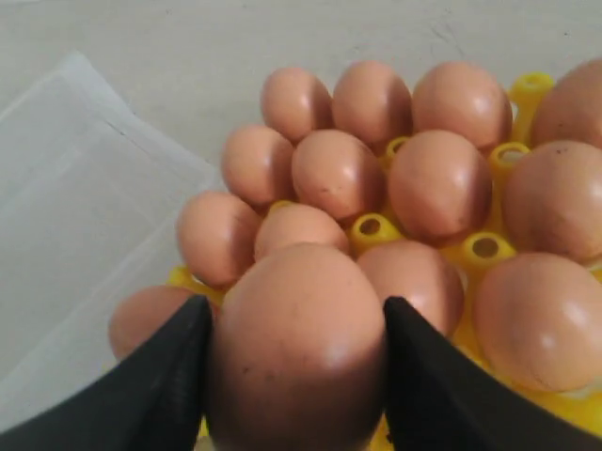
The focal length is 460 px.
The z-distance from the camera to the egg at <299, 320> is 9.1cm.
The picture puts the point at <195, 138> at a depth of 37.3cm.
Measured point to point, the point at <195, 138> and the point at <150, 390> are 31.5cm apart.
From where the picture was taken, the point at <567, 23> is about 30.5cm away.
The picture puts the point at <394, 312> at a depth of 10.7cm.
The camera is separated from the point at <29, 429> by 6.3cm.
